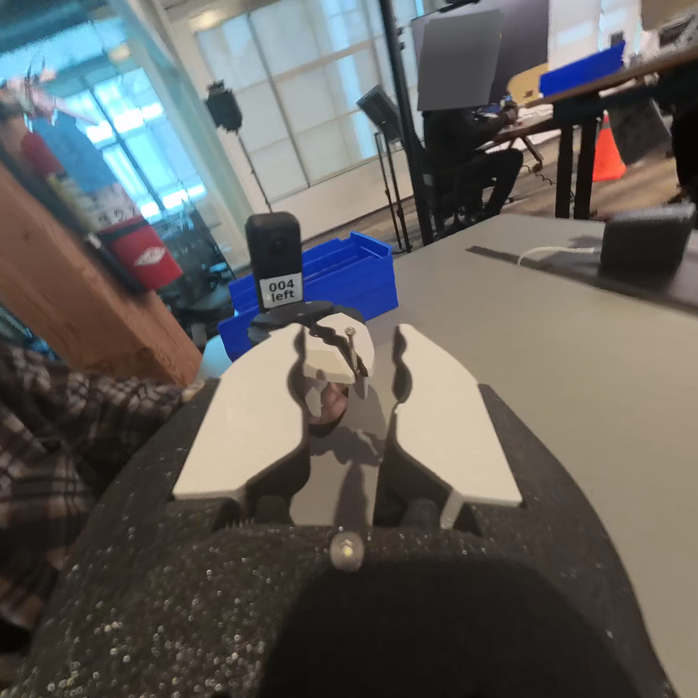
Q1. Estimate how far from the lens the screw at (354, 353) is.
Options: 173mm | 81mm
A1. 173mm

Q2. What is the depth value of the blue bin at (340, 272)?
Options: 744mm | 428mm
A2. 428mm

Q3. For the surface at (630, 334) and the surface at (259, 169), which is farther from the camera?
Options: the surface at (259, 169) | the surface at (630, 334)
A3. the surface at (259, 169)

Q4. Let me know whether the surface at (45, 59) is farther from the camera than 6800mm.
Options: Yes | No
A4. No

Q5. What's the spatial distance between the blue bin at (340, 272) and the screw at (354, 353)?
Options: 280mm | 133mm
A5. 280mm

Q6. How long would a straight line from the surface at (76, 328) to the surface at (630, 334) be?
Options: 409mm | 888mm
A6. 888mm

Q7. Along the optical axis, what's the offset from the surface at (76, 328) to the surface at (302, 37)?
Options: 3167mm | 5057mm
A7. 3167mm

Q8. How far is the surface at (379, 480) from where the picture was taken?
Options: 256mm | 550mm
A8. 256mm

